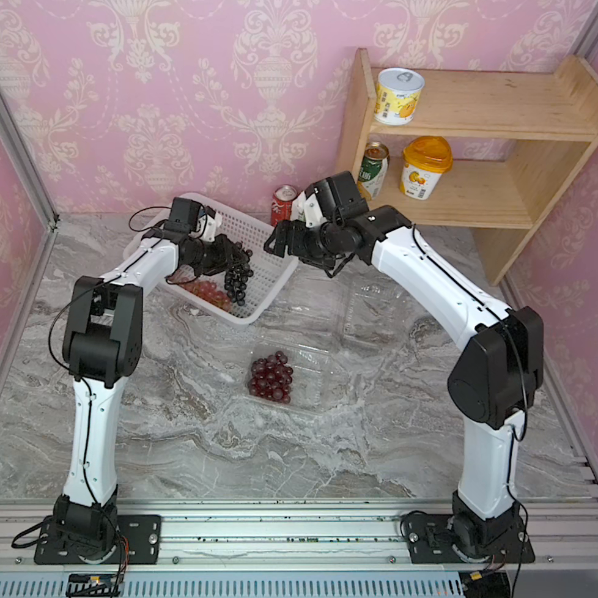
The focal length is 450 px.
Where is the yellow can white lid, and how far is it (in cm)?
(398, 92), 72.8 cm
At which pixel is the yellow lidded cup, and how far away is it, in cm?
(425, 158), 89.6 cm
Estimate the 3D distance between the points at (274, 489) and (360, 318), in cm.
41.1
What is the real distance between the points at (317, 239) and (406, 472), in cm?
45.8
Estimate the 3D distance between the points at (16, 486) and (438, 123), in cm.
97.4
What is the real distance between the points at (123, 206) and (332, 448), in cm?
80.5
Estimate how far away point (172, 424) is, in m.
0.88
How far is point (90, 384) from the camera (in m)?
0.62
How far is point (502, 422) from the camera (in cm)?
54.0
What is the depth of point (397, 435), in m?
0.86
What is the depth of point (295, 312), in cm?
104.0
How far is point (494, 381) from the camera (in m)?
0.51
